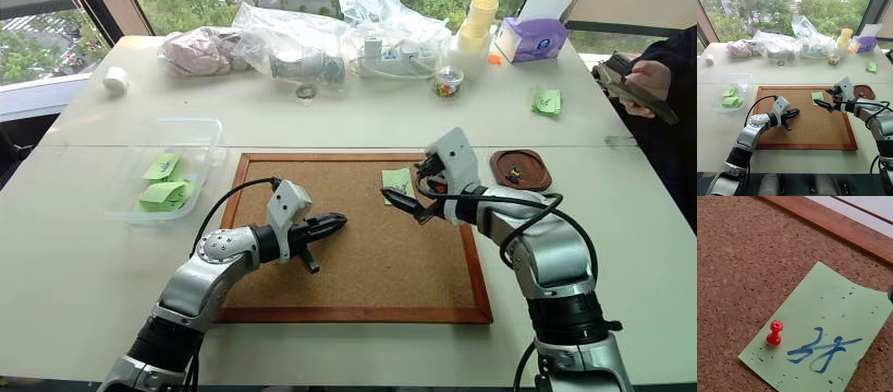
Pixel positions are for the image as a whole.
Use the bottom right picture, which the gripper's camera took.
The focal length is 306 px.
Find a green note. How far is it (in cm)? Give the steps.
Pixel: (822, 338)
Edge pixels: (778, 308), (859, 360)
Size in pixels = √((859 - 778)² + (360 - 308)²) = 96 px
Real size ≈ 4.8 cm
Distance from the camera = focal length × real size / size in pixels = 306 × 4.8 / 96 = 15.3 cm
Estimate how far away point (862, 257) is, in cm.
18.1
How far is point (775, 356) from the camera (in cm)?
15.0
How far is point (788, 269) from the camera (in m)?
0.181
